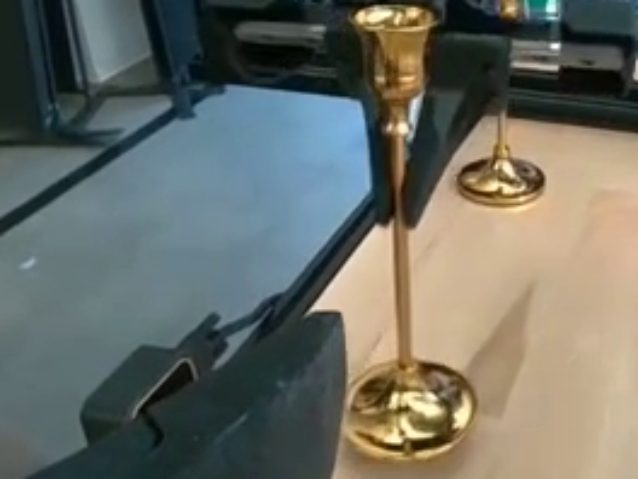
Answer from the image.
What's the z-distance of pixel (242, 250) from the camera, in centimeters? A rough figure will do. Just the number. 216
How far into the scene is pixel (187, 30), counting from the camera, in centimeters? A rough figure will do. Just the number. 307
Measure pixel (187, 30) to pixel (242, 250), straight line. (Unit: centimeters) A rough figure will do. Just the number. 125
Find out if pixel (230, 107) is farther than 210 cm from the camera yes
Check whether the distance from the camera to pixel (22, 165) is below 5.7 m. yes
